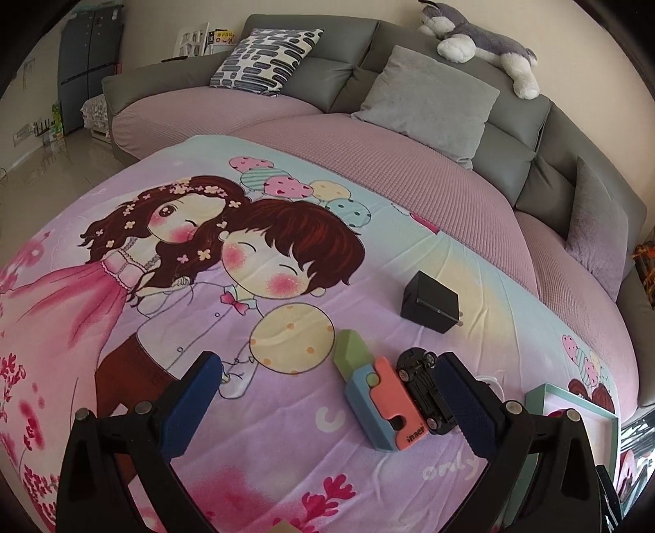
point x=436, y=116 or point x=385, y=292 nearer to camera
point x=385, y=292
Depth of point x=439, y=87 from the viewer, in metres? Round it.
0.56 m
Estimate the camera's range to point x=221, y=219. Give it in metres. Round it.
0.24 m
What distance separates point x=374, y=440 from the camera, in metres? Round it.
0.15 m
